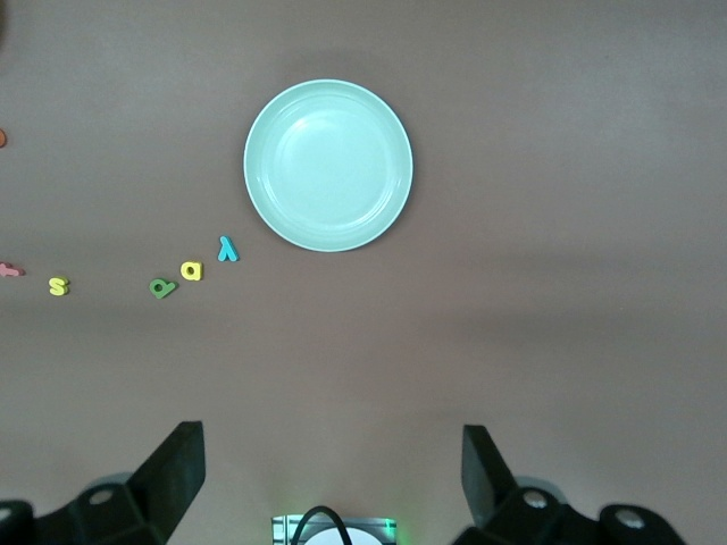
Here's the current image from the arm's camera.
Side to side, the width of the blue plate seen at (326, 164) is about 20 cm.
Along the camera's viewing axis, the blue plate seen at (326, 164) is 53 cm out.
